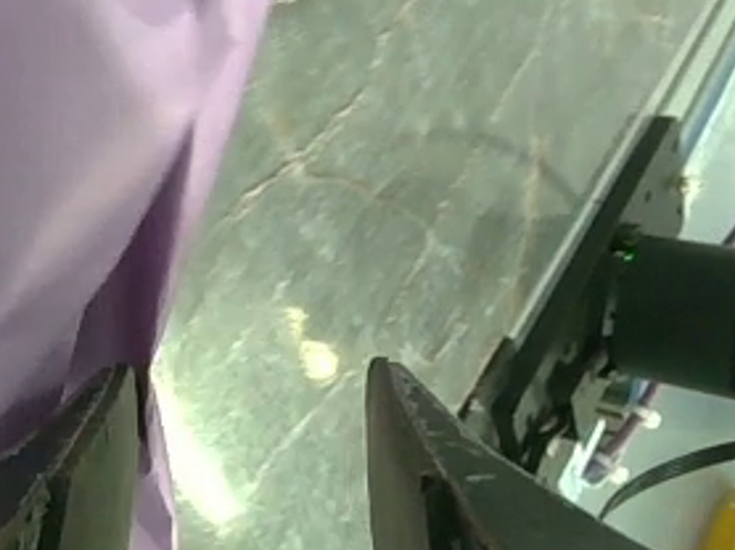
The depth at pixel (75,493) is 0.099 metres.
Pixel (326,506) appears at a camera distance of 0.305 metres.
Pixel (202,474) and pixel (326,506) sit about 0.064 metres from each other.
